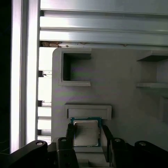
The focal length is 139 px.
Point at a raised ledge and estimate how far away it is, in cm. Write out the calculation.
Pixel: (88, 111)
Opposite edges: (65, 111), (111, 112)
Span in pixels = √((111 − 65)² + (112 − 111)²) = 46 px
True span ≈ 5.6 cm
Distance = focal length × true span / span in pixels = 139 × 5.6 / 46 = 16.9 cm
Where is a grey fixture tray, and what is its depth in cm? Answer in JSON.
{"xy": [125, 104], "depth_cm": 17.9}
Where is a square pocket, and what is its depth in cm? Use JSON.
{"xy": [76, 67], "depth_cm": 17.7}
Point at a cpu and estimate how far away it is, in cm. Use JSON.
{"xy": [85, 135], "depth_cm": 16.7}
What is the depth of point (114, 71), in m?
0.177
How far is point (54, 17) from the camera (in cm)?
18.2
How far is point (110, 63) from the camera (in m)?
0.177
